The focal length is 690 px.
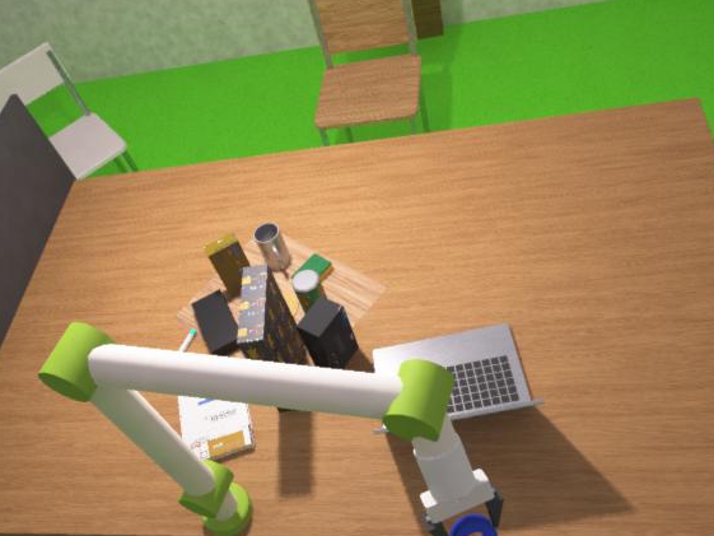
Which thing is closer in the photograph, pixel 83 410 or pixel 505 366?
pixel 505 366

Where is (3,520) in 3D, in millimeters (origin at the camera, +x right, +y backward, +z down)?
(-802, -1502, 571)

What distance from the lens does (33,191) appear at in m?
2.058

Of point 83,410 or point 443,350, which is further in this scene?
point 83,410

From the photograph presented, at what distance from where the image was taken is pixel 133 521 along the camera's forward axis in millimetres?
1436

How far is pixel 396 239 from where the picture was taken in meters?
1.796

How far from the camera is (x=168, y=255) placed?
1.942 m

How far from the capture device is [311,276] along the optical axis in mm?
1611

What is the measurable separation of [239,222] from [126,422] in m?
0.990

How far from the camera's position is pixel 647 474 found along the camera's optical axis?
1292 millimetres

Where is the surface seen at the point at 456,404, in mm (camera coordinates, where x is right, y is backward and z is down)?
(208, -1448, 285)

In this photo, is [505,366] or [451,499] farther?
[505,366]

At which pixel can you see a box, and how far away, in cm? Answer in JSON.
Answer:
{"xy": [327, 335], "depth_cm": 146.8}

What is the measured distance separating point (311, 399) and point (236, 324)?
795 millimetres

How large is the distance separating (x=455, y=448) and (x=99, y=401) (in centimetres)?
51.9

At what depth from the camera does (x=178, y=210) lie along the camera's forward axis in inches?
80.95

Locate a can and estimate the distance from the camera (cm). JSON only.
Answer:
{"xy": [307, 288], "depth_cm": 159.1}

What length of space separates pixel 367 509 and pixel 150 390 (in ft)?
1.955

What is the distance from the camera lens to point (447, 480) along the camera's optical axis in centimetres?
93.8
